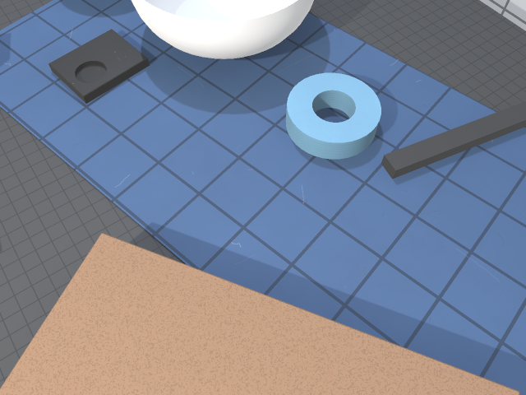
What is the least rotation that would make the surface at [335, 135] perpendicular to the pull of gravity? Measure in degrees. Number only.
0
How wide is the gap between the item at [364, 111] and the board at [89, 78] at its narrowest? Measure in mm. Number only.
125
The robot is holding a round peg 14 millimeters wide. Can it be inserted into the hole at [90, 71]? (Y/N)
Y.
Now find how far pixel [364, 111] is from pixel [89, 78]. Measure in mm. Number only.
220
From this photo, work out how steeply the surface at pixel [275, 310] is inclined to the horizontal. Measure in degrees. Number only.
0
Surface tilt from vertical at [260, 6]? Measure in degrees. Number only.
90
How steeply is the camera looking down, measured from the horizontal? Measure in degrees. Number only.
58
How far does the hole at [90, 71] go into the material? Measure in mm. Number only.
4
